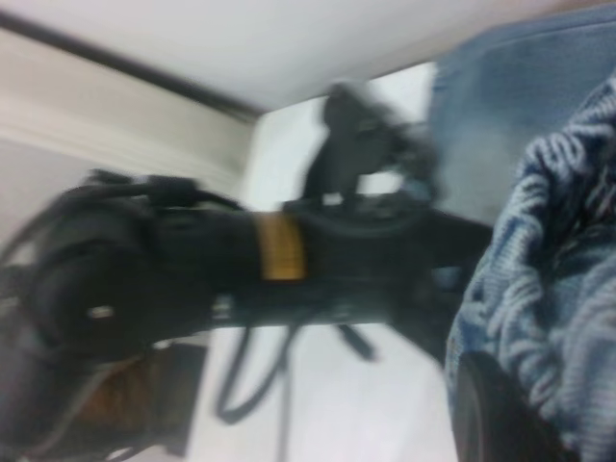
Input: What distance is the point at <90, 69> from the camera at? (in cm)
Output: 91.7
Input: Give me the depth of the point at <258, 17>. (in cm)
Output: 68.8
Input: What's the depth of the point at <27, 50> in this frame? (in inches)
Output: 34.1
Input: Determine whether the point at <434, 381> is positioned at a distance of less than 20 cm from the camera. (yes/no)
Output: no
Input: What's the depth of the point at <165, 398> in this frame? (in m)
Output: 2.125
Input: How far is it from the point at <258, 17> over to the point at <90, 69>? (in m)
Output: 0.360
